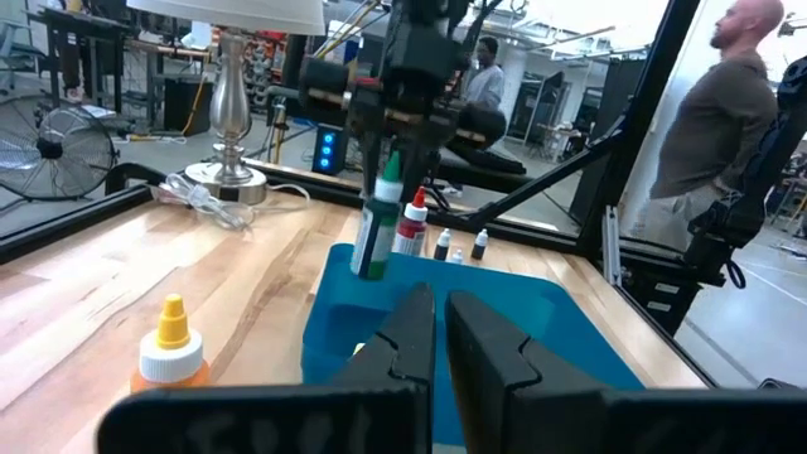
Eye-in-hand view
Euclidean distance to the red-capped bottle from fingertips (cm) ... 35.3
